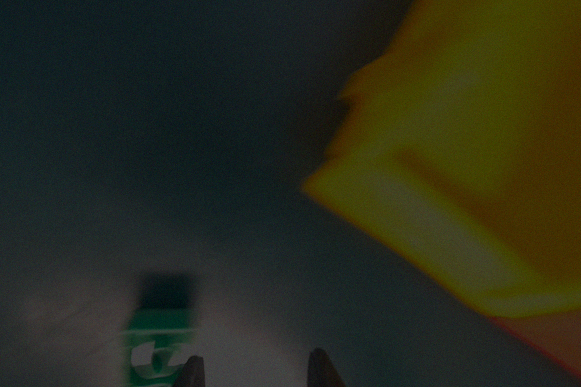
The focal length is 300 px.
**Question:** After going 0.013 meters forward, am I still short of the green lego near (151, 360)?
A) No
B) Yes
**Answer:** B

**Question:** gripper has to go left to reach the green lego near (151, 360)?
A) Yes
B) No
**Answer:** A

